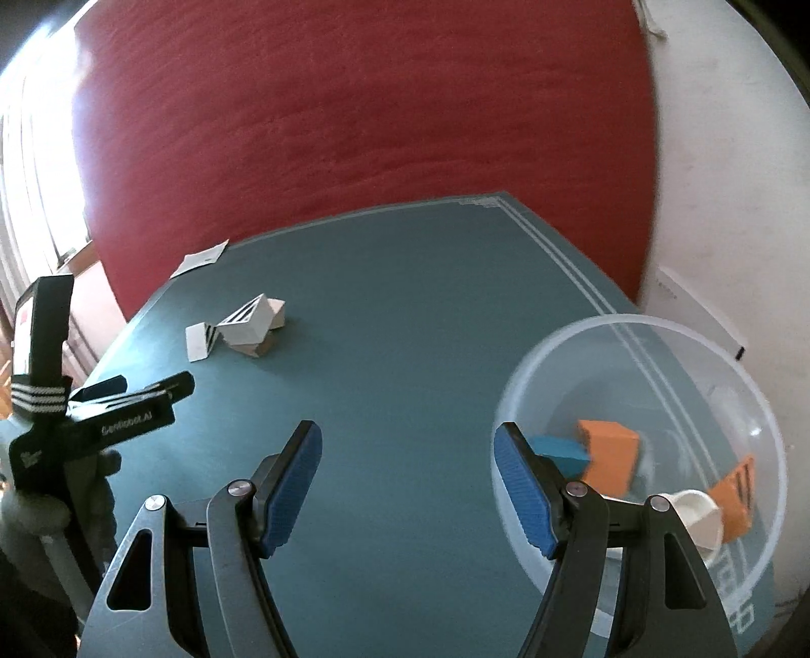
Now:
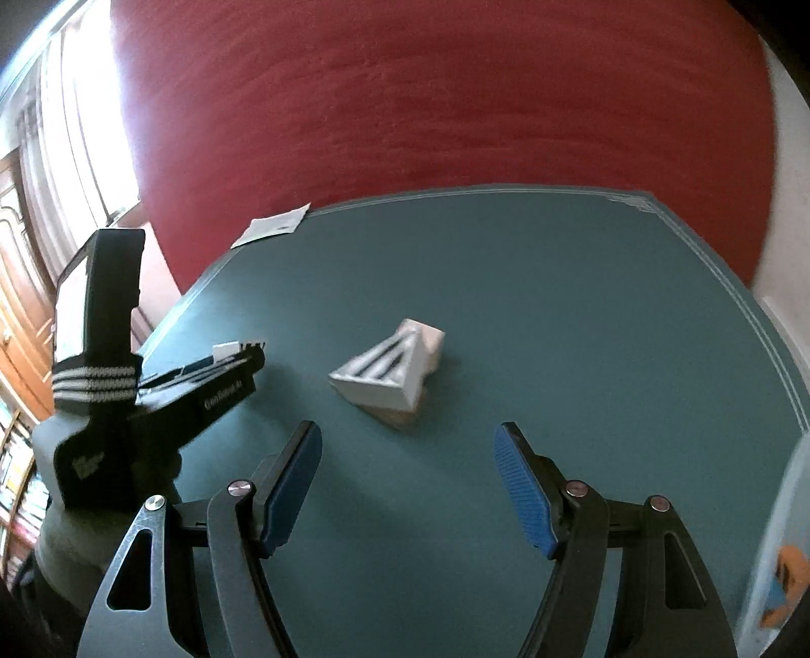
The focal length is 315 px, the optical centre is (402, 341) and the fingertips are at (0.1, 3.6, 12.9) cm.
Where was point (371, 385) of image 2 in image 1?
[234, 325]
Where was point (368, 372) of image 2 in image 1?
[234, 319]
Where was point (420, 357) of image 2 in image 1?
[265, 311]
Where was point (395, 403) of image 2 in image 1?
[251, 337]
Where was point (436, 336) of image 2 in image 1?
[281, 305]
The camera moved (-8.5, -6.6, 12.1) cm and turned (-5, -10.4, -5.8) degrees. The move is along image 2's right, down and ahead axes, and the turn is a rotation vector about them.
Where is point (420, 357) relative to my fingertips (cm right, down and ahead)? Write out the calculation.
Same point in image 1: (265, 311)
Lens distortion: too large to triangulate
Depth by eye ≈ 18.8 cm
Right of the camera = (x - centre x) × depth / focal length = (420 - 402) × 18.8 / 315 = 1.1 cm
Down from the camera = (y - centre y) × depth / focal length = (357 - 341) × 18.8 / 315 = 1.0 cm
From the fingertips = (right, down, depth) - fingertips = (1.1, 1.0, 18.8) - (0.1, 3.6, 12.9) = (1.0, -2.6, 5.9) cm
Between the fingers? no
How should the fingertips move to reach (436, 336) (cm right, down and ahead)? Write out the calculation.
Same point in image 1: (281, 305)
Lens distortion: too large to triangulate
Depth by eye ≈ 20.5 cm
Right of the camera = (x - centre x) × depth / focal length = (436 - 402) × 20.5 / 315 = 2.2 cm
Down from the camera = (y - centre y) × depth / focal length = (336 - 341) × 20.5 / 315 = -0.3 cm
From the fingertips = (right, down, depth) - fingertips = (2.2, -0.3, 20.5) - (0.1, 3.6, 12.9) = (2.1, -3.9, 7.6) cm
Between the fingers? no
